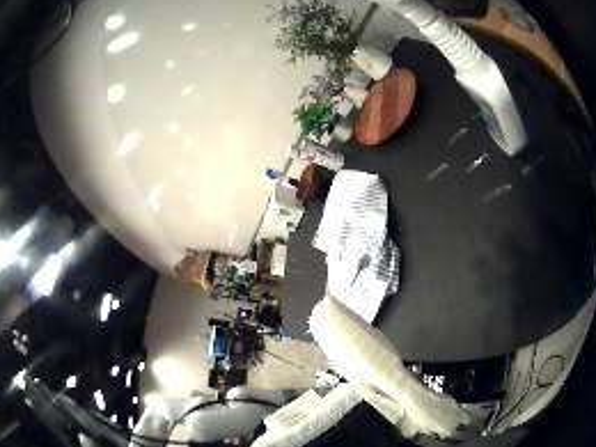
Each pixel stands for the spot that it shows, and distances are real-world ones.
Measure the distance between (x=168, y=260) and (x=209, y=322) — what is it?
216.2 centimetres

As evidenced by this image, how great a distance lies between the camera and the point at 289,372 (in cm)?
201.2

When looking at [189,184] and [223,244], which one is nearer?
[189,184]

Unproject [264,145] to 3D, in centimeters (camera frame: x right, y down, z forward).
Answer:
(-20.4, -48.8, 102.2)

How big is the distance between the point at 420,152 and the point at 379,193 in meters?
0.13

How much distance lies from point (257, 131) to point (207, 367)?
19.847 ft

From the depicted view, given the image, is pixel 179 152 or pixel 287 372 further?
pixel 287 372

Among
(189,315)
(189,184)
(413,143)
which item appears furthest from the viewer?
(189,315)

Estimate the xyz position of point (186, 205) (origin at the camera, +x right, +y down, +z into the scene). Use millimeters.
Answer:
(-1102, -181, 1539)

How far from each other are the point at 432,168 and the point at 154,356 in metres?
6.84

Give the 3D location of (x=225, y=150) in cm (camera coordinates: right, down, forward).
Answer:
(-47.7, -48.9, 105.2)

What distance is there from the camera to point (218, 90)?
0.73 meters

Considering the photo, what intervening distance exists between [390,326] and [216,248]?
2.45 meters

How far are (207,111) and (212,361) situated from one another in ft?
19.56

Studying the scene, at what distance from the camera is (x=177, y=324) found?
413.1cm

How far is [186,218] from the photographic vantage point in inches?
68.27

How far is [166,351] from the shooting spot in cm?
356.1

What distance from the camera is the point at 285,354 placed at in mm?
2336

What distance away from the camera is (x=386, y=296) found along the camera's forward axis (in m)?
0.33

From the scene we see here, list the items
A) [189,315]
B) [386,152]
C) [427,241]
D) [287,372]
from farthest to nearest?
[189,315], [287,372], [386,152], [427,241]

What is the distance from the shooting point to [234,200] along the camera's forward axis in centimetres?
146.7

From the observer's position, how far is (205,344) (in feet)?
13.46

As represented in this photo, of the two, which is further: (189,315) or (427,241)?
(189,315)
